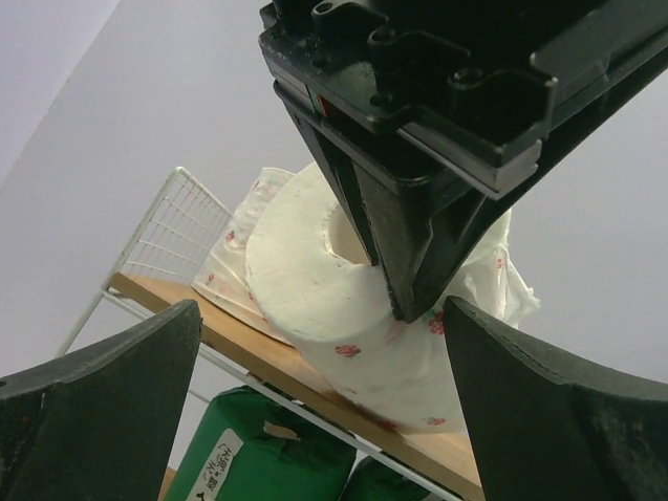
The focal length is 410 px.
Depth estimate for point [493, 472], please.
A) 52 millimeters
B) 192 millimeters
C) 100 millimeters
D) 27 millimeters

C) 100 millimeters

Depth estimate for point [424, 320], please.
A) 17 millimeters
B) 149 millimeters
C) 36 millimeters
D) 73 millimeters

B) 149 millimeters

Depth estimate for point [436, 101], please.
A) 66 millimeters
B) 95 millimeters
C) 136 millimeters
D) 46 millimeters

A) 66 millimeters

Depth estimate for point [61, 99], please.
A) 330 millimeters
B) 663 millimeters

B) 663 millimeters

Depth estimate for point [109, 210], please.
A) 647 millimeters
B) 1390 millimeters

A) 647 millimeters

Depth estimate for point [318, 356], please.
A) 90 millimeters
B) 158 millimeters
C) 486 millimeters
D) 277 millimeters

B) 158 millimeters

